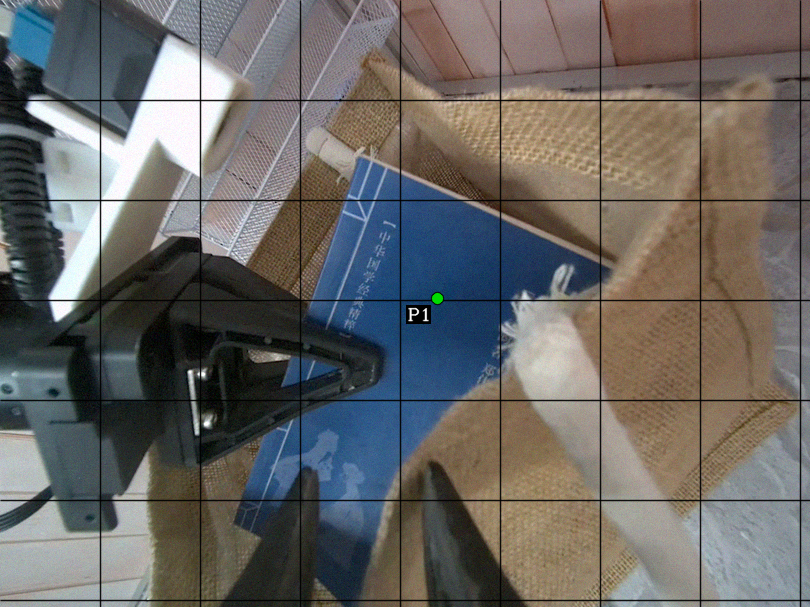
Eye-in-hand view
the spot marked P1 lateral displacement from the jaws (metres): right 0.022
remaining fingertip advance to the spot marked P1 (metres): 0.056
